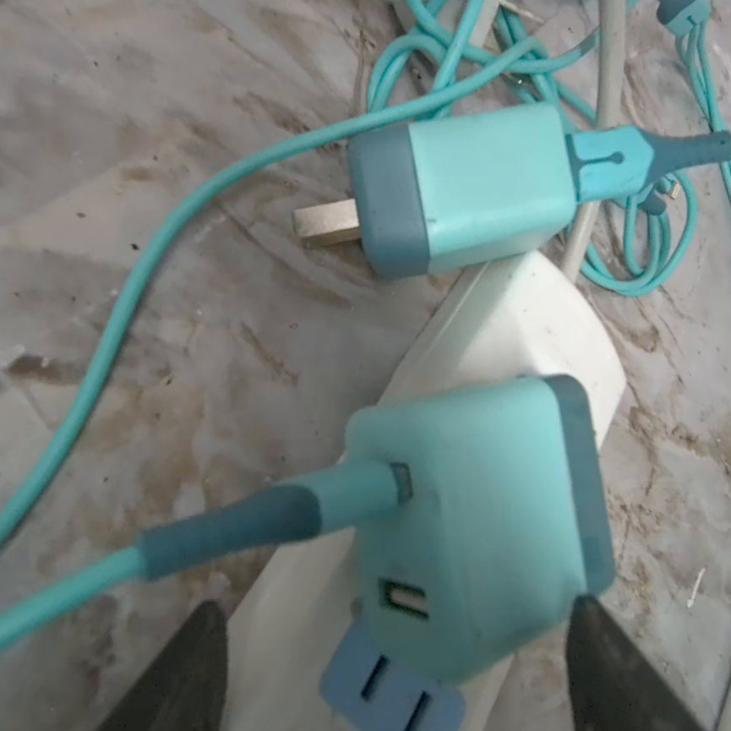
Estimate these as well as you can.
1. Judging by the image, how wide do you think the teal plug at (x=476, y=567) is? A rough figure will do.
47 mm.
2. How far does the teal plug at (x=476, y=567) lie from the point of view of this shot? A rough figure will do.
90 mm.
